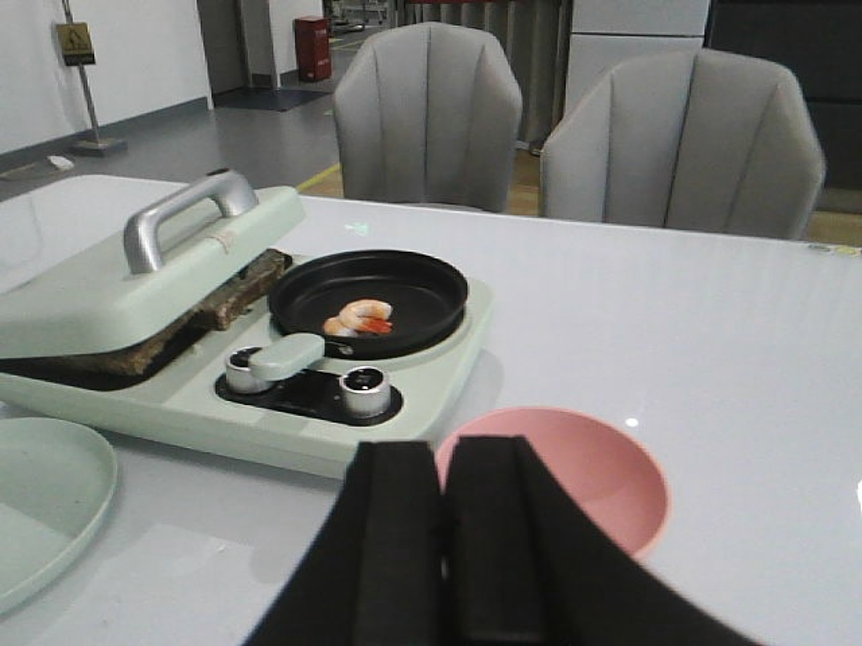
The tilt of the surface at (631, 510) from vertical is 36 deg.
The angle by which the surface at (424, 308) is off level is 3 deg.
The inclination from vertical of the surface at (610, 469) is 30 deg.
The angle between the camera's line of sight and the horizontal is 29 deg.
